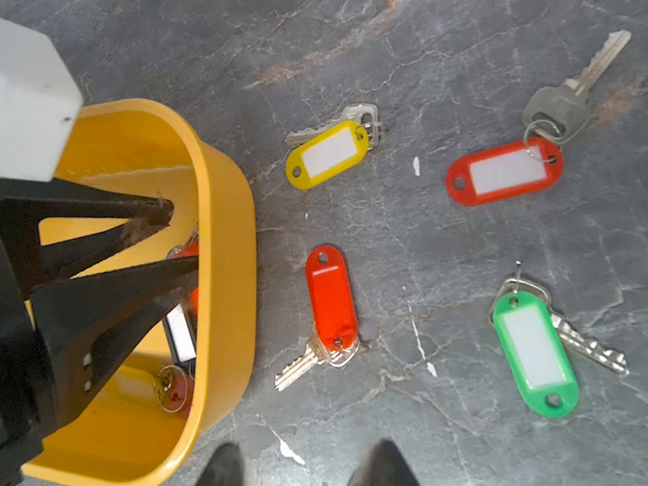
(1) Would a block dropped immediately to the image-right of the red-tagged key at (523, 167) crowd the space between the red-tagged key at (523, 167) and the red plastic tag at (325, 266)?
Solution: No.
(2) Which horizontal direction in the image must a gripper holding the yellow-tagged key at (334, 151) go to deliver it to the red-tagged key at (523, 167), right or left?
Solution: Right.
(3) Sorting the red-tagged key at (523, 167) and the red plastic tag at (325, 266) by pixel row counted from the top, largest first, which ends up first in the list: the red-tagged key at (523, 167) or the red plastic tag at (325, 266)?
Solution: The red plastic tag.
